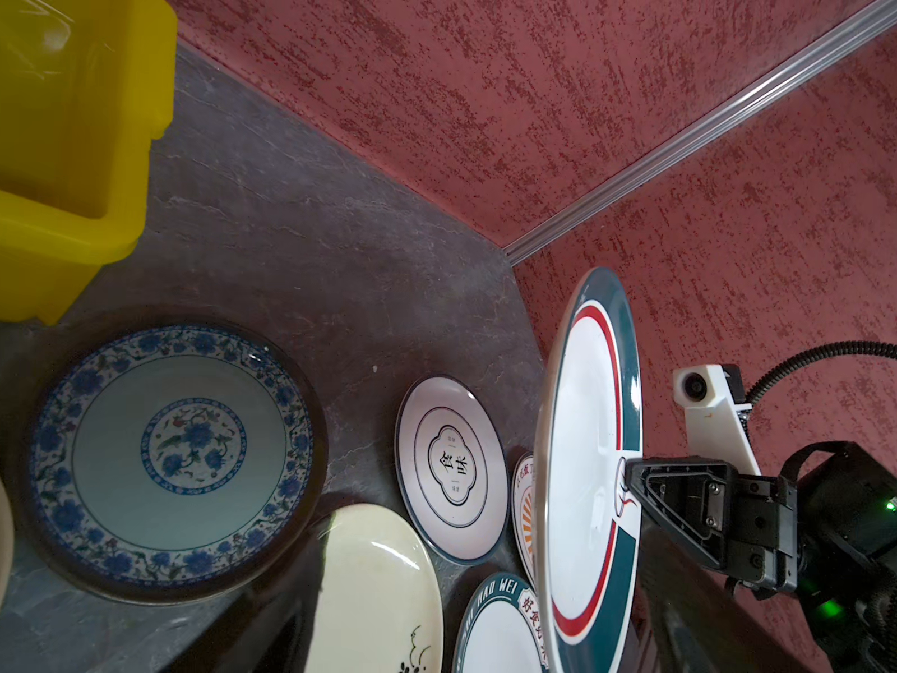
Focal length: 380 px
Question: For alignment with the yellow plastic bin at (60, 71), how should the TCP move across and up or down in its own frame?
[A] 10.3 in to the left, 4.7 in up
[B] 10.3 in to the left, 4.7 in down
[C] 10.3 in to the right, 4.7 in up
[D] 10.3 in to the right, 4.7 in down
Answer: A

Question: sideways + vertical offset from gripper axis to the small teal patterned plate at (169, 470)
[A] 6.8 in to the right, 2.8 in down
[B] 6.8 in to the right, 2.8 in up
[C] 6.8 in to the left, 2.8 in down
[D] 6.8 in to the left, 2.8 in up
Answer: C

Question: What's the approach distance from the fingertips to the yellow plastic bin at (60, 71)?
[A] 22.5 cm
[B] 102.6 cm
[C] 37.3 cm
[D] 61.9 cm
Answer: A

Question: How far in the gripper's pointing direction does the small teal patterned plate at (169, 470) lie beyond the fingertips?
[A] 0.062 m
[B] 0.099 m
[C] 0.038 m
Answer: B

